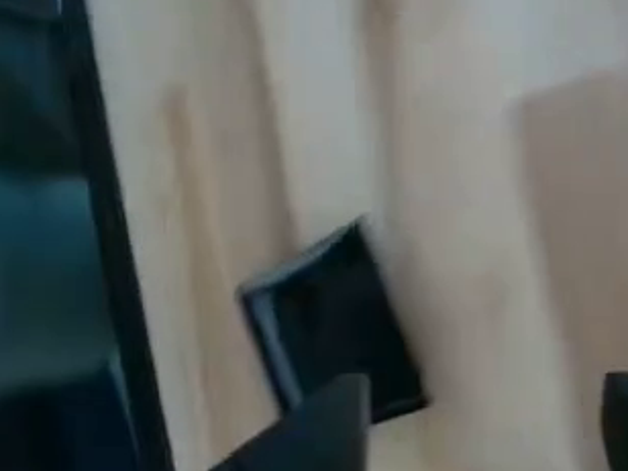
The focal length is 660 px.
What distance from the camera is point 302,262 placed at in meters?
0.237

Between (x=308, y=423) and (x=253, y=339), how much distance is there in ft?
0.548

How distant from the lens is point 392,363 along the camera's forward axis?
0.710 feet

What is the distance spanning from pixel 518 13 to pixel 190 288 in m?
0.169

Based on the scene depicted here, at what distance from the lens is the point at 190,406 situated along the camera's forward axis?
29.0 centimetres

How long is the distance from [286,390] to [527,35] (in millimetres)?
143

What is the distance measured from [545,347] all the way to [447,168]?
6.4cm

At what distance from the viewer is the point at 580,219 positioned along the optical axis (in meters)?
0.181

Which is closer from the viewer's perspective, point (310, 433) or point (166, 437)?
point (310, 433)

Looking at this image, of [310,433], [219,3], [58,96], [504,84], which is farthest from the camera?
[58,96]

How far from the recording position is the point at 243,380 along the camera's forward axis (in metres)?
0.269

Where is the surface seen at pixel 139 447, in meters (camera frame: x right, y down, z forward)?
(-0.078, 0.097, 0.312)

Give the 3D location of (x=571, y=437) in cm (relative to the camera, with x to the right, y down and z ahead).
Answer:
(7.7, 6.0, 18.3)

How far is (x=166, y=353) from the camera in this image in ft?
0.978

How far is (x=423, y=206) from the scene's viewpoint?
214mm

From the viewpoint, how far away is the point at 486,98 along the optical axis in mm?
198

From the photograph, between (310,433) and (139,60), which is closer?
(310,433)
